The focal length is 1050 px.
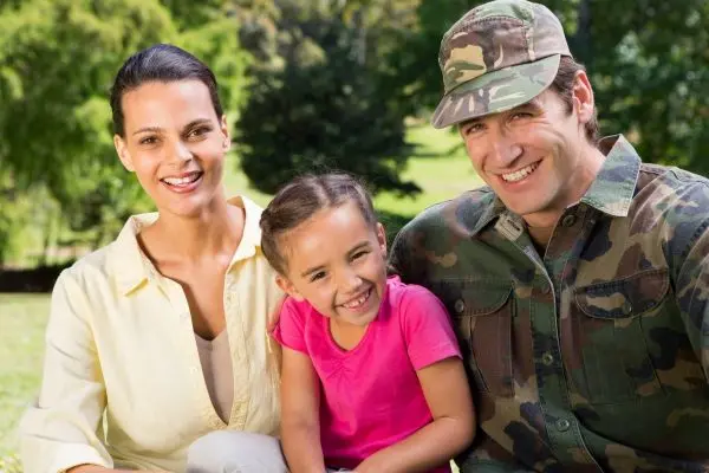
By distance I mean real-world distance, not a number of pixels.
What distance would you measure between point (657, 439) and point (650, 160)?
1475cm

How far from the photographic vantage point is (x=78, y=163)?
1550cm

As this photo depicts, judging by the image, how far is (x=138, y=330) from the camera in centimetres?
298

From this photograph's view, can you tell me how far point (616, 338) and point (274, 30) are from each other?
101 feet

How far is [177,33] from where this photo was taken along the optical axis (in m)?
16.3

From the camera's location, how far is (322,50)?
946 inches

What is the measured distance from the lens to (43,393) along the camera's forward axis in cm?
296

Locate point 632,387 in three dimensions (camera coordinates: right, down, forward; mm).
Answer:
(671, 363, 2543)

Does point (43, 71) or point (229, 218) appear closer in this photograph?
point (229, 218)

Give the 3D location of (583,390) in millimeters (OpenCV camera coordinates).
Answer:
(562, 379, 2594)

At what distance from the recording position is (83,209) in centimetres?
1683

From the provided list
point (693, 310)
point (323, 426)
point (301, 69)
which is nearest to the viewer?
point (693, 310)

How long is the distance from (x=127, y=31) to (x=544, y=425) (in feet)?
45.0

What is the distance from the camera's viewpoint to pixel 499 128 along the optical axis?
2.54 metres

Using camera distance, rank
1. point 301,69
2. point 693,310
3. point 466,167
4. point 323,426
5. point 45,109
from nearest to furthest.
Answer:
point 693,310 < point 323,426 < point 45,109 < point 301,69 < point 466,167

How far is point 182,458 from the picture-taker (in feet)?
9.93

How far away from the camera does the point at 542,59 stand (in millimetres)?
2551

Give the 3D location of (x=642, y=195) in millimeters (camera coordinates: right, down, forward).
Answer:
(691, -98, 2531)

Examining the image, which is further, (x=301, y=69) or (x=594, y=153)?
(x=301, y=69)

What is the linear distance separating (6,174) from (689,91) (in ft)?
33.7

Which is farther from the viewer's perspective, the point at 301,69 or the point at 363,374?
the point at 301,69

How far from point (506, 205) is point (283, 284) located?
649 millimetres

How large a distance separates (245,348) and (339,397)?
34 cm
